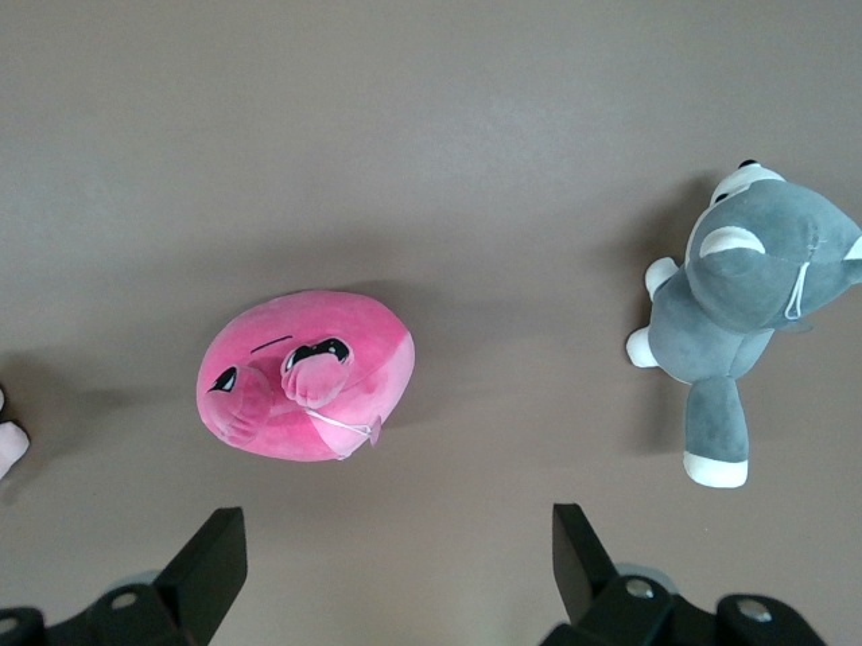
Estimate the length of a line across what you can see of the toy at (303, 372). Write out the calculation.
Physical size ~ 16.1 cm
Opposite edges: (205, 353), (402, 393)
Apparent size = sqrt((402 - 205)**2 + (393 - 353)**2) = 201 px
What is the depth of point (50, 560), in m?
0.586
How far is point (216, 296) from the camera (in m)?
0.515
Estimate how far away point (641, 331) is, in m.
0.518
